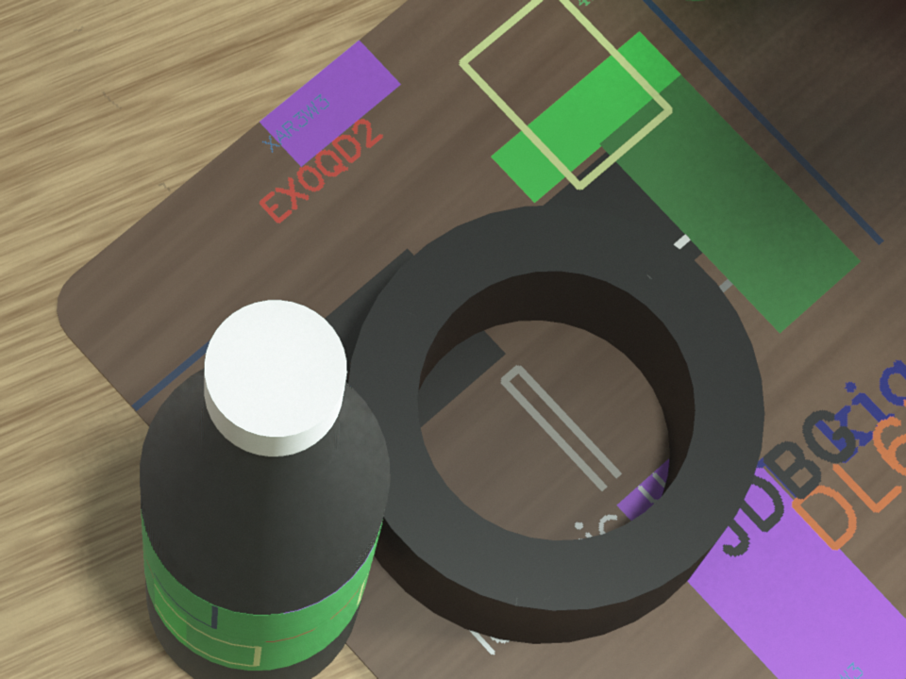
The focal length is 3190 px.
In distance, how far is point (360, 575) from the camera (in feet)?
2.611

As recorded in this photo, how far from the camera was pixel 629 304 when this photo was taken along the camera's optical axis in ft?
2.901

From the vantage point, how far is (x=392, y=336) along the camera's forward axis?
0.868m

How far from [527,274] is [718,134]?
9.8 centimetres

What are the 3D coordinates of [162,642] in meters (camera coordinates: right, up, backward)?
(-0.080, -0.084, -0.881)

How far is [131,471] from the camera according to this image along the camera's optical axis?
35.55 inches

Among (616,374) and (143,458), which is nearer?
(143,458)

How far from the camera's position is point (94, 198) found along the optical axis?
0.925 m

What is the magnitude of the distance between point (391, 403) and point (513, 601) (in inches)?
2.50

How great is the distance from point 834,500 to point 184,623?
0.670 feet

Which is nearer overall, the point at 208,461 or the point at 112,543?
the point at 208,461

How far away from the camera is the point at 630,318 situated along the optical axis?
89.3 cm

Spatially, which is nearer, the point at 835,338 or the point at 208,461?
the point at 208,461

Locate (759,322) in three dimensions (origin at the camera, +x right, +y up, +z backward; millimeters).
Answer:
(89, 5, -928)

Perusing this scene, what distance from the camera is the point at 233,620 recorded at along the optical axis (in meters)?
0.785

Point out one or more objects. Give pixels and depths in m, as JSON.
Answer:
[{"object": "bottle", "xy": [261, 501], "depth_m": 0.721}]

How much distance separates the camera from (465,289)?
874 millimetres
